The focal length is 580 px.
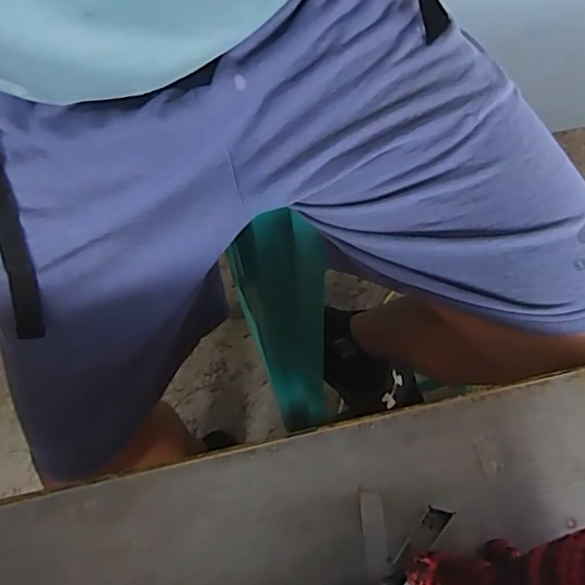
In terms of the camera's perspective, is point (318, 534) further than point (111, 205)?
No

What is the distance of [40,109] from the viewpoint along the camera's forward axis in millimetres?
418

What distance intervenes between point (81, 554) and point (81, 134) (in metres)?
0.271

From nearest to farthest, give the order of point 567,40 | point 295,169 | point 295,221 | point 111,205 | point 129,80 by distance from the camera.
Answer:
point 129,80 < point 295,169 < point 111,205 < point 295,221 < point 567,40

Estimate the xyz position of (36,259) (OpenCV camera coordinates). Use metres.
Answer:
(-0.208, -0.027, 0.488)

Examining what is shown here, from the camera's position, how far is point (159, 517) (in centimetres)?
34.8

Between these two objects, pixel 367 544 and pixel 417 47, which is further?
pixel 417 47

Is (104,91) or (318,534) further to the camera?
(104,91)

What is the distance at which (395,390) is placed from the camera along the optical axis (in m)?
0.875

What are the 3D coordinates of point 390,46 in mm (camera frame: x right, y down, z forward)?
(68, -171, 399)

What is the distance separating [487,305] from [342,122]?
16.5 cm

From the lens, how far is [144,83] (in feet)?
1.253

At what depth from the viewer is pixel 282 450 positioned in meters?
0.356

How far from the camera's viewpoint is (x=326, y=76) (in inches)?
15.76

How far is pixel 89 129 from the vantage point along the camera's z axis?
41.1 cm

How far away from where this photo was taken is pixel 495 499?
13.03 inches

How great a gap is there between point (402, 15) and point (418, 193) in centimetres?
12.4

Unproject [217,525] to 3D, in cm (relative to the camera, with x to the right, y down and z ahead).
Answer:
(-4.3, 13.5, 33.8)

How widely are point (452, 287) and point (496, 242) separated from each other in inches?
1.78

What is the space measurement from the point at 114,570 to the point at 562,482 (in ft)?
0.867

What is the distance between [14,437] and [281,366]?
702mm

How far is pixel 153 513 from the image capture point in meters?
0.350

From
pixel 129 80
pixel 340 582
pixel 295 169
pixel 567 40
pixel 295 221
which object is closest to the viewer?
pixel 340 582
